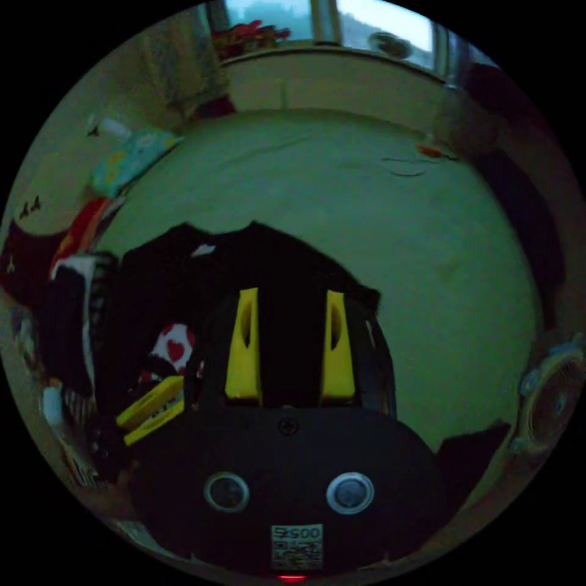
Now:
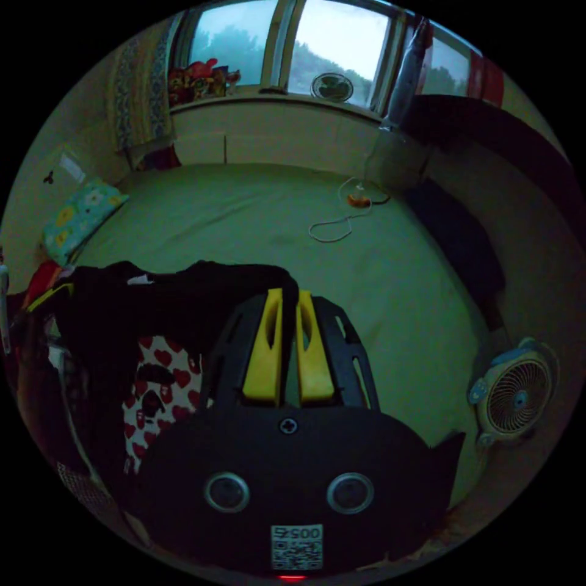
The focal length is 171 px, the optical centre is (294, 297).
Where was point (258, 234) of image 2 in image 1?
[325, 159]
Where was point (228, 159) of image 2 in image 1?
[287, 104]
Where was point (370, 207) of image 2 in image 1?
[441, 159]
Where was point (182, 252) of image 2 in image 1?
[241, 171]
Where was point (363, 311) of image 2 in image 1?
[441, 245]
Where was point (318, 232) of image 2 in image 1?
[389, 166]
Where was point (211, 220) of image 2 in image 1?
[273, 147]
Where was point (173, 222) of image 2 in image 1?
[231, 151]
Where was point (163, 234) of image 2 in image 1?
[221, 160]
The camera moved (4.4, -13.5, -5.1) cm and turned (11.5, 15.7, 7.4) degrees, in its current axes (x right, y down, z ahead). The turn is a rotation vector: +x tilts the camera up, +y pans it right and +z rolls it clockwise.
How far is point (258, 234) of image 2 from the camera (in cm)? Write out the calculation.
Match in image 1: (325, 159)
Lens distortion: too large to triangulate
Estimated depth ~ 61.3 cm
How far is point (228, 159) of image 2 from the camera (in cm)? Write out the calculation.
Match in image 1: (287, 104)
Lens distortion: too large to triangulate
Estimated depth ~ 102.7 cm
